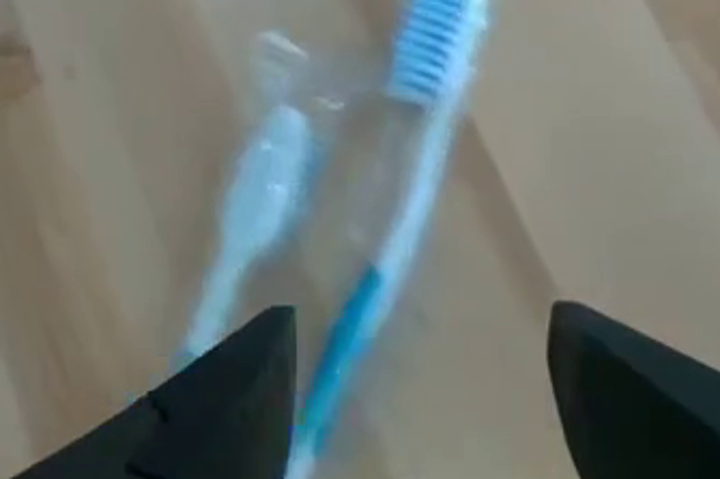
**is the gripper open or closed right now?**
It's open, with a clear gap between the two dark fingers.

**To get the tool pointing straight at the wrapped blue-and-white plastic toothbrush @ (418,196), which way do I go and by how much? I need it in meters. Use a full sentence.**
Centering the claw on the wrapped blue-and-white plastic toothbrush @ (418,196) means moving it 0.001 m to the left and 0.011 m up.

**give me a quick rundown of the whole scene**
Two blue-and-white toothbrushes lie side by side on a light brown surface, and they seem to be in clear plastic wrapping. Two dark gripper fingers come in from the bottom of the view. The image is a bit blurry.

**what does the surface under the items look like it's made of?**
It looks like wood, with light brown tones and visible grain.

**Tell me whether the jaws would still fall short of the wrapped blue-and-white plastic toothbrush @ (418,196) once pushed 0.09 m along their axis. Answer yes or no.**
no

